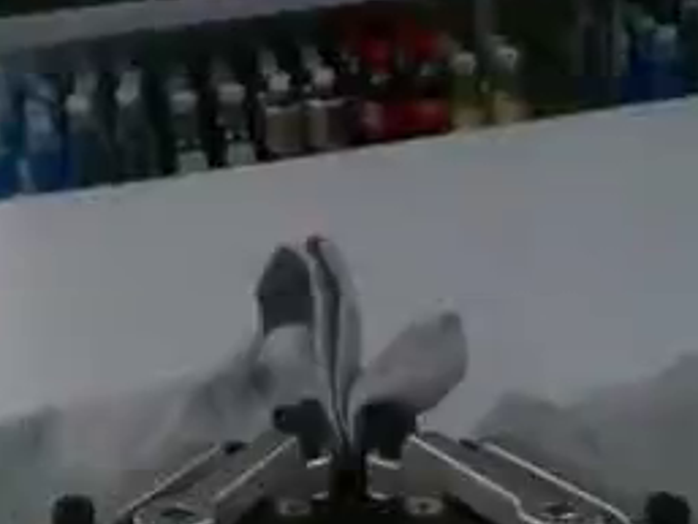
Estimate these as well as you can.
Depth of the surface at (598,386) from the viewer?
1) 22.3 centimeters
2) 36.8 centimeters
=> 2
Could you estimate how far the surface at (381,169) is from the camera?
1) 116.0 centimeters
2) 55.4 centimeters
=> 2
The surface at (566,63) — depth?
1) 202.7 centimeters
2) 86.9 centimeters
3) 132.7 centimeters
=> 3
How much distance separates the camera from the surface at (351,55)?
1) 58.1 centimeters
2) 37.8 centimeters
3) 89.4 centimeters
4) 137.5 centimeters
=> 4
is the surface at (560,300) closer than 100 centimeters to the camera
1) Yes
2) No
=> 1
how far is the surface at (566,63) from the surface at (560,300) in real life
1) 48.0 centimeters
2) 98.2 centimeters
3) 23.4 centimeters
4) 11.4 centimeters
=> 2
